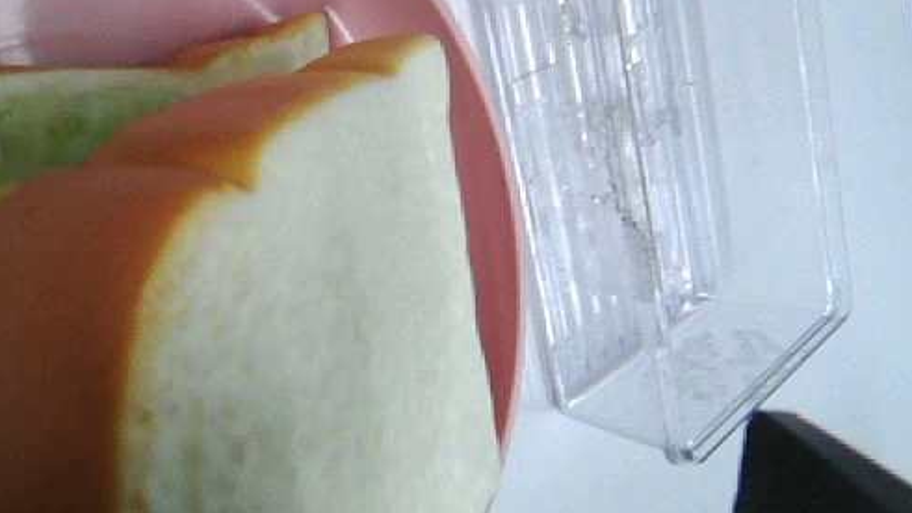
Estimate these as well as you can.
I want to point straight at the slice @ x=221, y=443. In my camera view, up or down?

Move the hand up.

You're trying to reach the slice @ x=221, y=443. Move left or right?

Pretty sure it's left.

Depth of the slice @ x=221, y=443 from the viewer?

Estimated at 8.9 centimetres.

